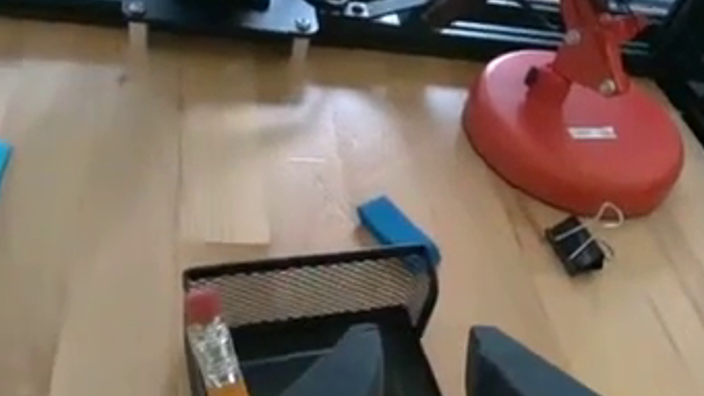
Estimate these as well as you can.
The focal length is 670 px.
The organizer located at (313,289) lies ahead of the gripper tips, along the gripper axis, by 16.8 cm.
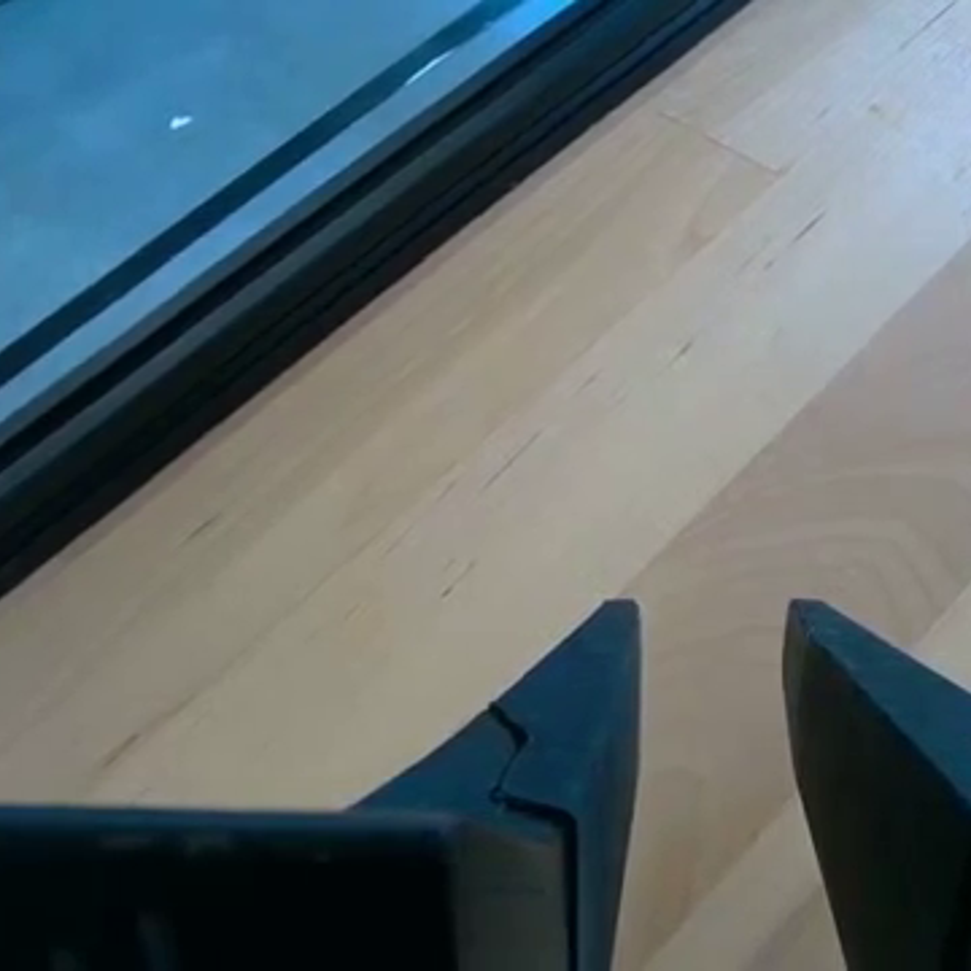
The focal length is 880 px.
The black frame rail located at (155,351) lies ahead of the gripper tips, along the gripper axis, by 8.9 cm.
